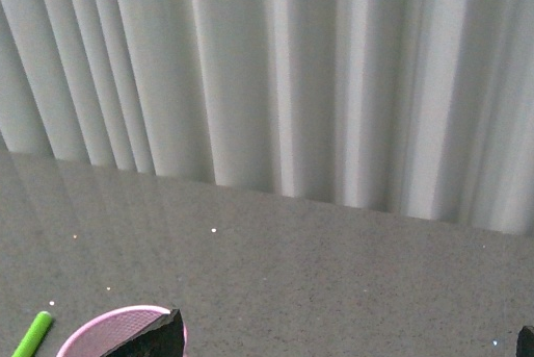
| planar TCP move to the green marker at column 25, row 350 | 303 millimetres to the left, 233 millimetres down |
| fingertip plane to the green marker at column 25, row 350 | 225 millimetres |
